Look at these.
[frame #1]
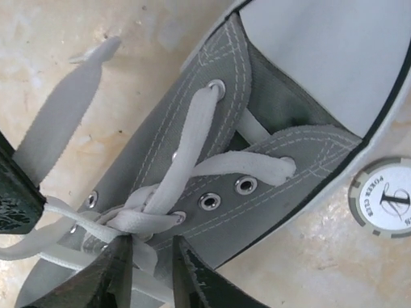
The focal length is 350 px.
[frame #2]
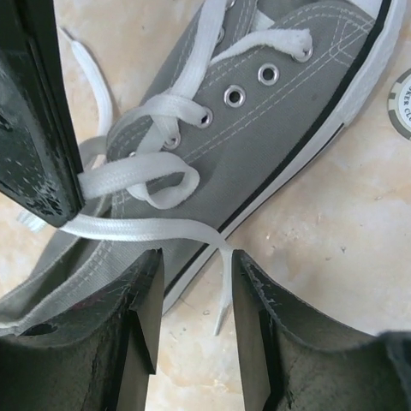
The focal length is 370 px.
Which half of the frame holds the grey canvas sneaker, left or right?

Right

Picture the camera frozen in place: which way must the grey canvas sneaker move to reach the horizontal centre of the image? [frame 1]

Left

